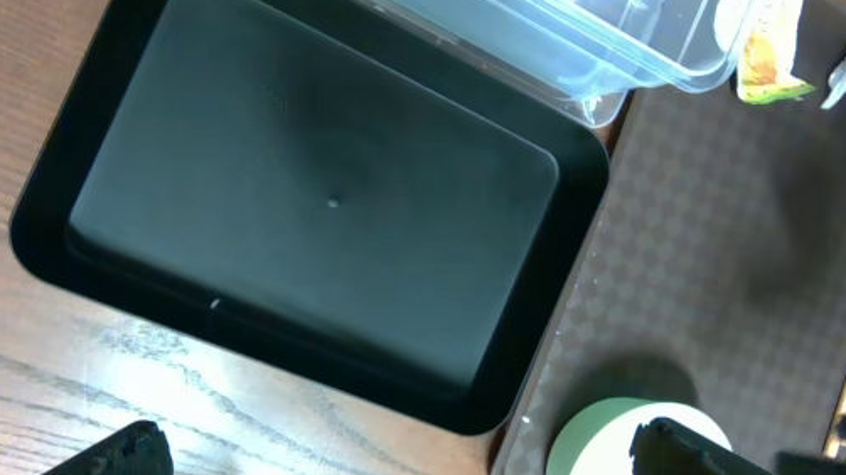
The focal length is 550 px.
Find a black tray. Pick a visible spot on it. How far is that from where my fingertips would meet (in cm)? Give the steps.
Where the fingertips would meet: at (393, 449), depth ≈ 9.5 cm
Black tray: at (305, 194), depth ≈ 31.5 cm
Ahead = object depth - fingertip depth = 31.5 - 9.5 = 22.0 cm
Right of the fingertips ≈ -5.2 cm
Down from the fingertips ≈ -6.9 cm
Total distance = sqrt(ahead^2 + right^2 + down^2) = sqrt(22.0^2 + (-5.2)^2 + (-6.9)^2) = 23.6 cm
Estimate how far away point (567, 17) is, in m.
0.241
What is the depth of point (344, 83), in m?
0.316
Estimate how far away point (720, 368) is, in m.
0.382
